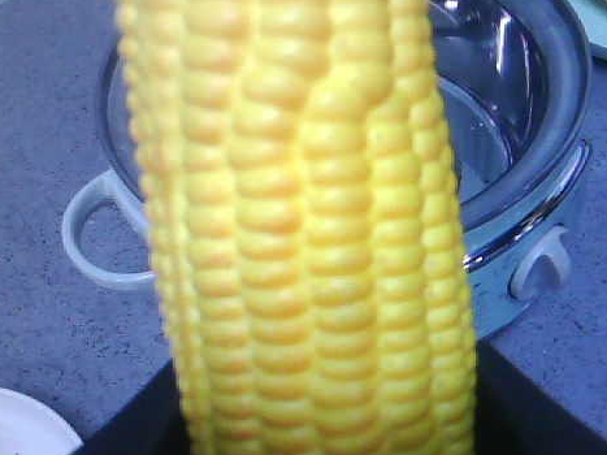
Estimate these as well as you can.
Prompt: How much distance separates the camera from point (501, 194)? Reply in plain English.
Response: In this image, the depth of point (501, 194) is roughly 9.7 inches.

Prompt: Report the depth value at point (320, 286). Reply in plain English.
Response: In camera coordinates, point (320, 286) has a depth of 3.2 inches.

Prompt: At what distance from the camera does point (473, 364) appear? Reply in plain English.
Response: The estimated depth of point (473, 364) from the camera is 3.7 inches.

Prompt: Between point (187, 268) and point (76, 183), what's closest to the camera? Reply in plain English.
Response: In this photo, of point (187, 268) and point (76, 183), the one closer to the camera is point (187, 268).

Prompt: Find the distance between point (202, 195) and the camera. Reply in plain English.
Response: From where the picture was taken, point (202, 195) is about 3.2 inches away.

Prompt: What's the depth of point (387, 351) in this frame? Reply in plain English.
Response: Point (387, 351) appears at a camera distance of 3.3 inches.

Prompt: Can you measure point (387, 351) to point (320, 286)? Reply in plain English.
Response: A straight line from point (387, 351) to point (320, 286) would be 0.5 inches long.

